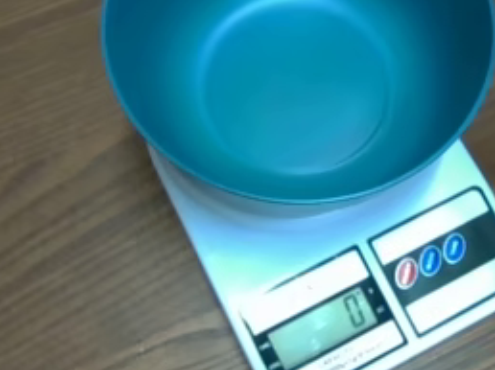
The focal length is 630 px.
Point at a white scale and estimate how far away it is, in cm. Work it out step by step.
Pixel: (355, 282)
Edge pixels: (215, 290), (472, 162)
Size in pixels = √((472 - 215)² + (290 - 162)²) = 287 px
Real size ≈ 15.2 cm
Distance = focal length · real size / size in pixels = 630 · 15.2 / 287 = 33.4 cm
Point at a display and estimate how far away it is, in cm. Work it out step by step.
Pixel: (340, 321)
Edge pixels: (277, 352), (369, 304)
Size in pixels = √((369 - 277)² + (352 - 304)²) = 104 px
Real size ≈ 5.2 cm
Distance = focal length · real size / size in pixels = 630 · 5.2 / 104 = 31.5 cm
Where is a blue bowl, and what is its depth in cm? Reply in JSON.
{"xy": [302, 35], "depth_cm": 33.3}
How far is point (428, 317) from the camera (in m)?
0.318
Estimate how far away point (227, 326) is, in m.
0.327
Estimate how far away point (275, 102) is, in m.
0.323
